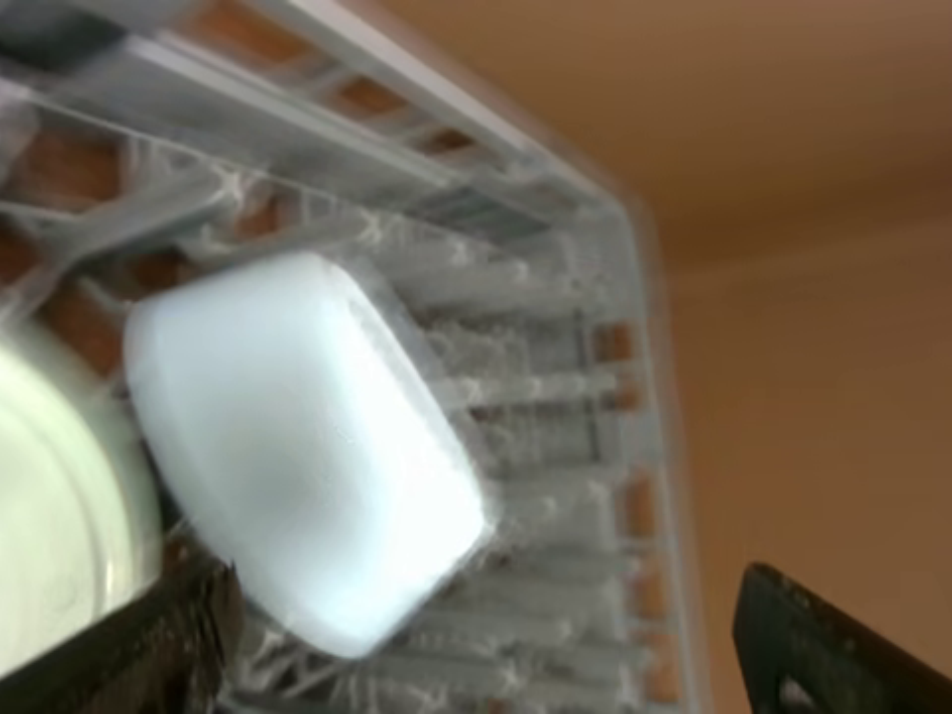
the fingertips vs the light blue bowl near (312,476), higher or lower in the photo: lower
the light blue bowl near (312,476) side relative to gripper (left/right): left
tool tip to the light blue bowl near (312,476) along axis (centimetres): 5
